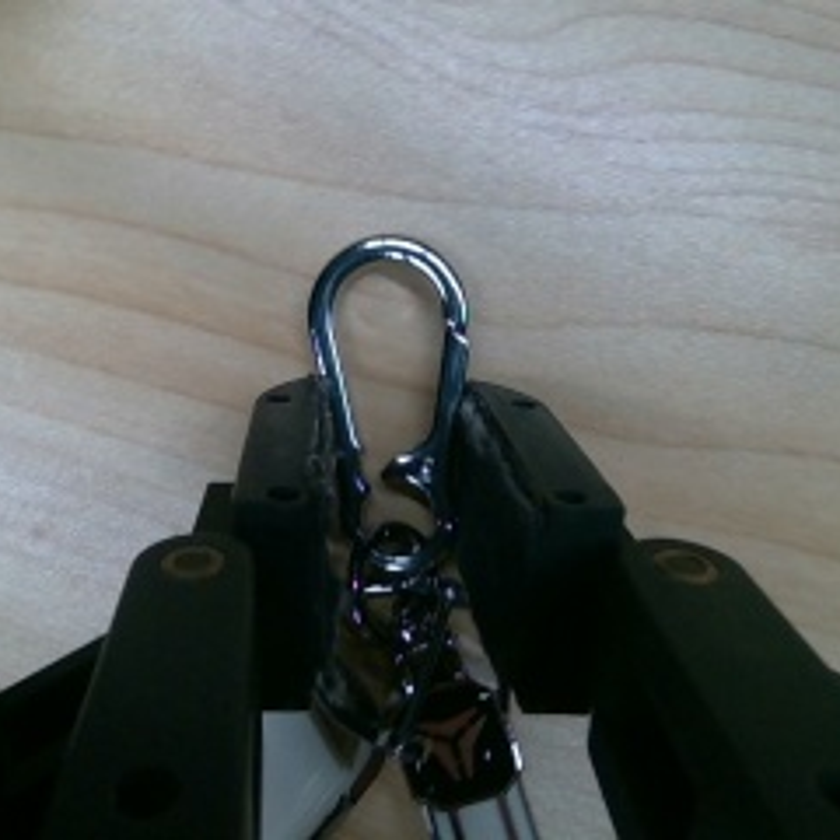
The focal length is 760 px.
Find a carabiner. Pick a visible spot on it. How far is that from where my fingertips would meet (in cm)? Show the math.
Where the fingertips would meet: pixel (391, 464), depth ≈ 11.2 cm
Carabiner: pixel (411, 474), depth ≈ 9.3 cm
Forward = object depth − fingertip depth = 9.3 − 11.2 = -1.9 cm
Right of the fingertips ≈ 0.1 cm
Down from the fingertips ≈ 0.0 cm
Total distance = √(forward² + right² + down²) = √((-1.9)² + 0.1² + 0.0²) = 1.9 cm
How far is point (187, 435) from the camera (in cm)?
11.0
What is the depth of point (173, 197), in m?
0.107
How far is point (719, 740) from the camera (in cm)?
5.2
